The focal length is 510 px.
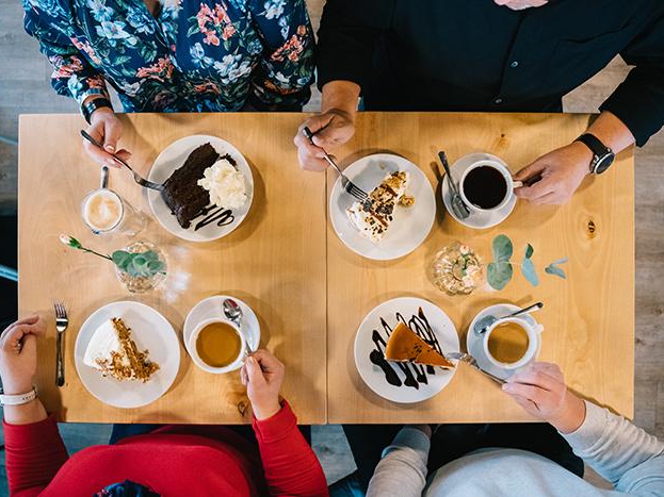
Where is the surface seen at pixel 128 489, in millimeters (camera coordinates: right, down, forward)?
(-464, 548, 1148)

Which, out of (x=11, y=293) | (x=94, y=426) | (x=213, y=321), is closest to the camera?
(x=213, y=321)

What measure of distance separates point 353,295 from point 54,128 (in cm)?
97

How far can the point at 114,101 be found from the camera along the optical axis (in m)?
2.37

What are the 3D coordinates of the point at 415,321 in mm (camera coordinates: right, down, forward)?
(227, 201, 1385)

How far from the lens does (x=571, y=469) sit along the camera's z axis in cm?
165

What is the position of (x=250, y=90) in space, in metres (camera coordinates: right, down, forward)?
(-0.27, -0.53, 1.71)

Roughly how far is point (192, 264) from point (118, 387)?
0.39 metres

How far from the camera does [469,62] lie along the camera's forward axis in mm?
1422

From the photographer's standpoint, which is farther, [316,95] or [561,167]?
[316,95]

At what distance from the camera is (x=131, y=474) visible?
1.29 meters

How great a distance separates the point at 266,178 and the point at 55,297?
0.68 metres

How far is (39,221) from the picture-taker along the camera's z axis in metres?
1.43

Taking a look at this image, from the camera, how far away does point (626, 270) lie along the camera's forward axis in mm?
1422

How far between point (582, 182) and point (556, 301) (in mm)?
344

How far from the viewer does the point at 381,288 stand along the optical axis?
1.41 metres

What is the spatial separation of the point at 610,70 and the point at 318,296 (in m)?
1.96

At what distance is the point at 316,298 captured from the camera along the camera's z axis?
1.41 meters

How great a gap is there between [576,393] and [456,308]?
40 centimetres

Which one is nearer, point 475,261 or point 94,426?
point 475,261

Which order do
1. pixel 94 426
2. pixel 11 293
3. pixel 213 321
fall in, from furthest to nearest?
pixel 94 426
pixel 11 293
pixel 213 321

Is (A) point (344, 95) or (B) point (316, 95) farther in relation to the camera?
(B) point (316, 95)

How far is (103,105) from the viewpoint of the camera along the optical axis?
144 cm
